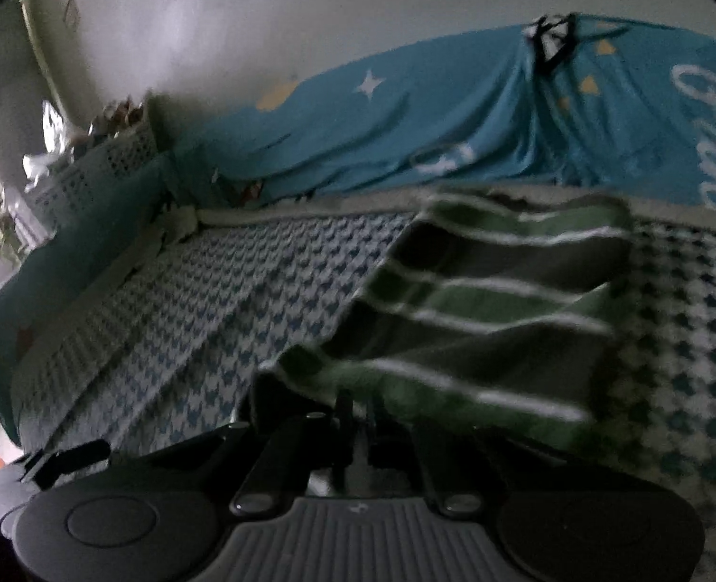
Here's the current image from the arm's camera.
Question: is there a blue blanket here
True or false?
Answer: True.

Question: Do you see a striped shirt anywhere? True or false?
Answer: True.

